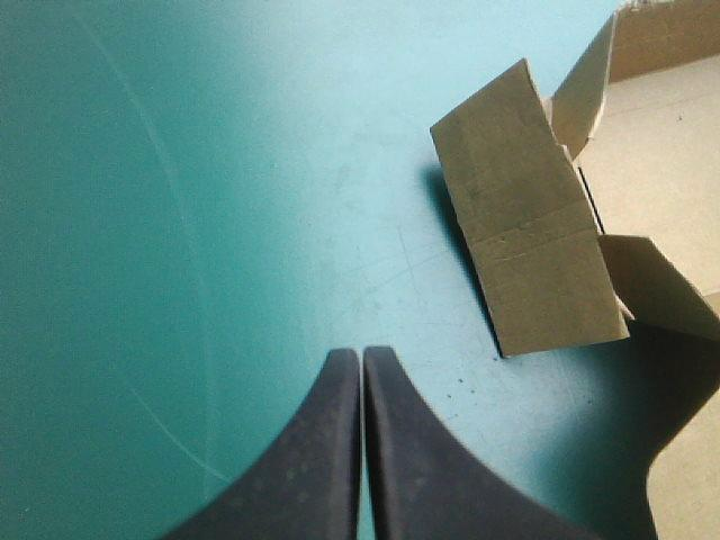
> Give the depth of pixel (395, 431) relative to the camera.
(A) 6 centimeters
(B) 8 centimeters
B
> Distance of pixel (561, 487) from the lens?
(A) 320 centimeters
(B) 74 centimeters
(C) 35 centimeters
(D) 154 centimeters
C
> Which is at a greater distance from the camera, pixel (435, 334) or pixel (432, 507)?
(A) pixel (432, 507)
(B) pixel (435, 334)
B
> Quick check: how far is pixel (432, 507) from pixel (561, 487)?
(A) 34 centimeters
(B) 71 centimeters
A
> I need the actual distance from pixel (165, 204) to pixel (395, 431), not the on-screen one.
(A) 36 centimeters
(B) 21 centimeters
A
> Estimate the camera's range to pixel (165, 204).
(A) 41 centimeters
(B) 84 centimeters
A
> What's the depth of pixel (514, 459) in this frame?
(A) 37 centimeters
(B) 22 centimeters
(C) 13 centimeters
A
